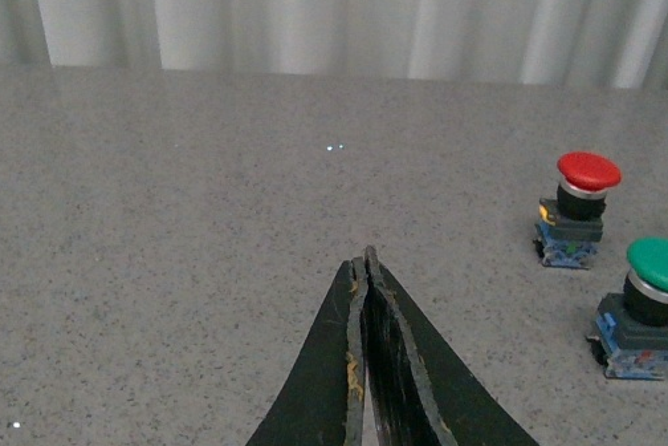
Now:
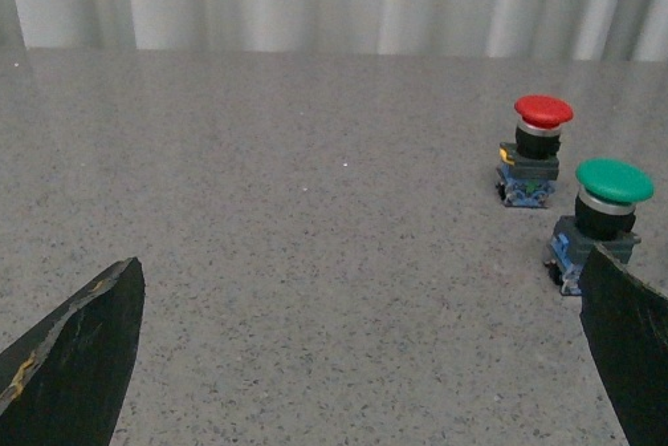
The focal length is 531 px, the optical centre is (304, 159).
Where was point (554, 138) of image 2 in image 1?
[599, 201]
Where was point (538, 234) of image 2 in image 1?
[579, 301]
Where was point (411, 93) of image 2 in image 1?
[443, 126]
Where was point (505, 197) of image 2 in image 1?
[544, 255]
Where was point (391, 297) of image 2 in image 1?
hidden
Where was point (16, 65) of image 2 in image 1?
[42, 86]
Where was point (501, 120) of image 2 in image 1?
[538, 160]
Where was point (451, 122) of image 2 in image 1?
[485, 162]
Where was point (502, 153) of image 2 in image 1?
[542, 210]
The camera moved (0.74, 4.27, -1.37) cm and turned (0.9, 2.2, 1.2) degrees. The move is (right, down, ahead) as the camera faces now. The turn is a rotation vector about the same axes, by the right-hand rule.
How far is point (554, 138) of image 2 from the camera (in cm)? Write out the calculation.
Same point in image 1: (599, 201)
Lens distortion: small
With the camera's turn undone = (599, 201) rotated by (-0.9, -2.2, -1.2) degrees = (574, 203)
Disparity in y = 203 - 138 = 65 px
Pixels from centre = 203 - 159 = 44 px
Depth = (focal length * move down - pixels from centre * move ahead) / disparity = (531 * 4.27 - 44 * (-1.37)) / 65 = (2267.37 - (-60.28)) / 65 = 2327.65 / 65 = 35.8 cm
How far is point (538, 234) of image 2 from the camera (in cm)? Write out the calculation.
Same point in image 1: (579, 301)
Lens distortion: small
With the camera's turn undone = (579, 301) rotated by (-0.9, -2.2, -1.2) degrees = (558, 302)
Disparity in y = 302 - 234 = 68 px
Pixels from centre = 302 - 159 = 143 px
Depth = (focal length * move down - pixels from centre * move ahead) / disparity = (531 * 4.27 - 143 * (-1.37)) / 68 = (2267.37 - (-195.91)) / 68 = 2463.28 / 68 = 36.2 cm
